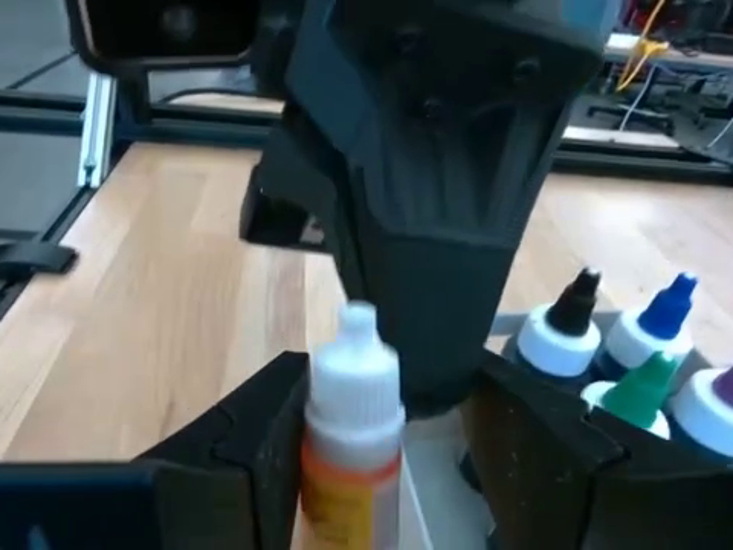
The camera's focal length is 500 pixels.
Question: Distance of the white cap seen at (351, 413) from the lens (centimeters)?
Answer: 8.1 centimeters

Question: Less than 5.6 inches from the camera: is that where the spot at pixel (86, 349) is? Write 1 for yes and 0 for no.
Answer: 0

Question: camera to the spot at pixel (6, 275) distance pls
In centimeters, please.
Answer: 31.7 centimeters

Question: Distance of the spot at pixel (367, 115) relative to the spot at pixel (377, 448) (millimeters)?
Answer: 60 millimeters

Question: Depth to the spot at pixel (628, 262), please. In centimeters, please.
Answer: 45.3 centimeters

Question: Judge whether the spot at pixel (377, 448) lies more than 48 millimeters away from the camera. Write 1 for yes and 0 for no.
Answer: 1

